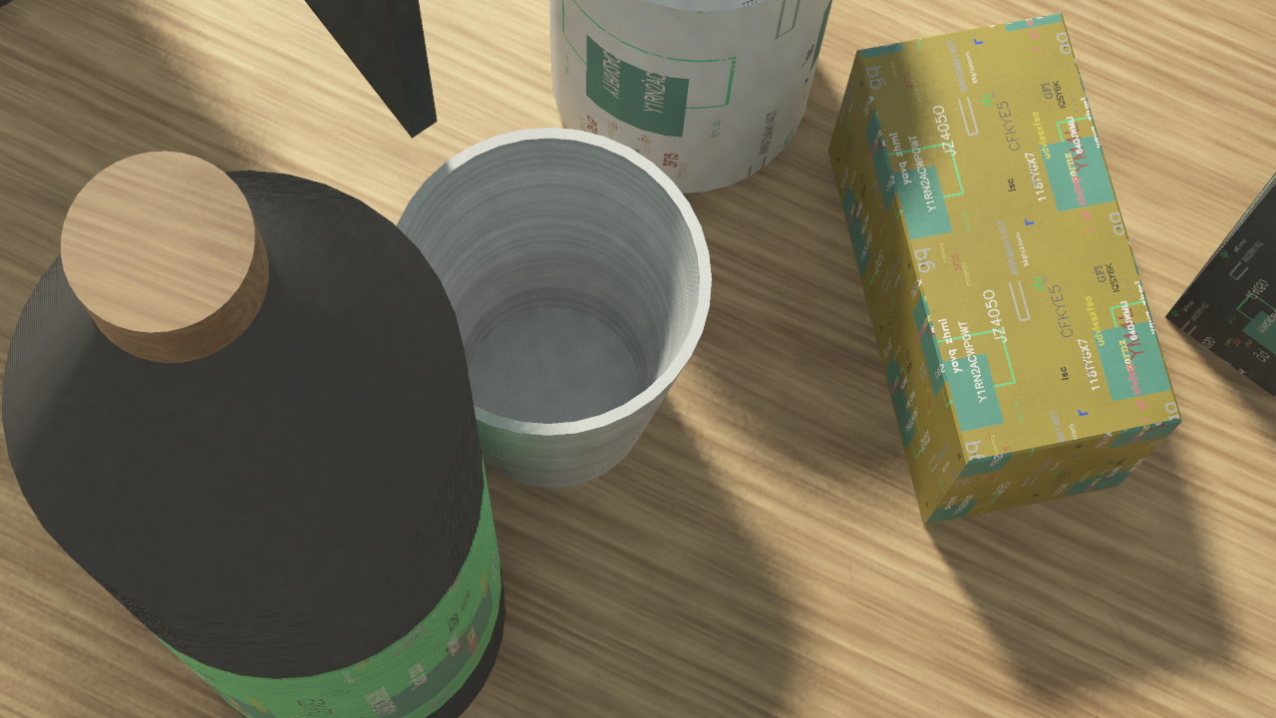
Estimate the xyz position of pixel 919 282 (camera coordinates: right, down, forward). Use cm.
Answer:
(7.7, -2.1, 58.5)

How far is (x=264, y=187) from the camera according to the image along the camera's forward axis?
1.297ft

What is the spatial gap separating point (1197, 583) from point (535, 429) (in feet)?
0.733

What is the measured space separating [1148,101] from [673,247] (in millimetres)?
198

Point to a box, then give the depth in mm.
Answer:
(997, 270), 586 mm

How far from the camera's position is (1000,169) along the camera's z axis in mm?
595

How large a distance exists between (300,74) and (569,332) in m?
0.122

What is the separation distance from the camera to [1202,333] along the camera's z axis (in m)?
0.653

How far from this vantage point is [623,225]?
591 millimetres

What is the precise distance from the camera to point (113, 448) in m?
0.368

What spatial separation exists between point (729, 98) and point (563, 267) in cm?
7.2

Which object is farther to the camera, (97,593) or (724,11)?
(97,593)

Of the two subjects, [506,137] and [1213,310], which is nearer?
[506,137]

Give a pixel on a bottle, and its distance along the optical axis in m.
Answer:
[262, 440], 0.365 m

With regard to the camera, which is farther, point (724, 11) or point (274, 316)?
point (724, 11)

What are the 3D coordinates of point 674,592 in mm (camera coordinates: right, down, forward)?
(11, 69, 633)

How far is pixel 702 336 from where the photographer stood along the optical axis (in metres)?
0.657

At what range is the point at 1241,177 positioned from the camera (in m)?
0.677

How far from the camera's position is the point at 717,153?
25.05 inches
